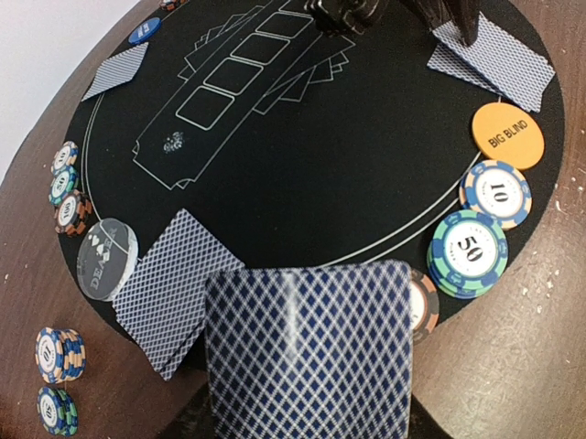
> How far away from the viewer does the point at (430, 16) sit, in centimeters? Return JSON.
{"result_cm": 17.1}
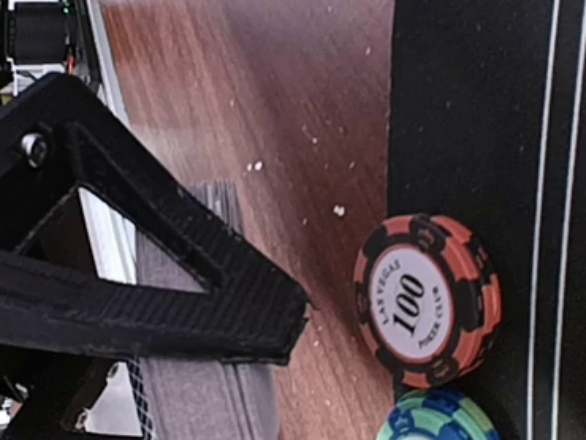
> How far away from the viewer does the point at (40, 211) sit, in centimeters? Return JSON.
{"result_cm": 10.8}
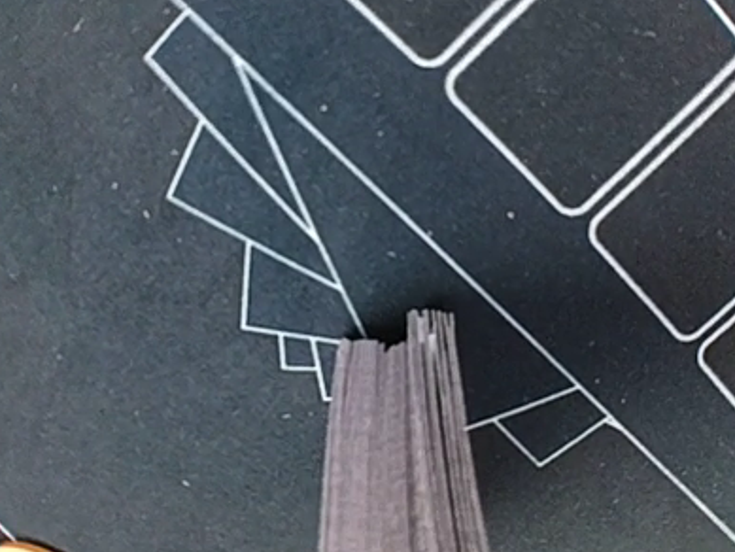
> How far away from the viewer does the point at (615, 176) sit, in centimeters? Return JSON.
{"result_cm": 10.4}
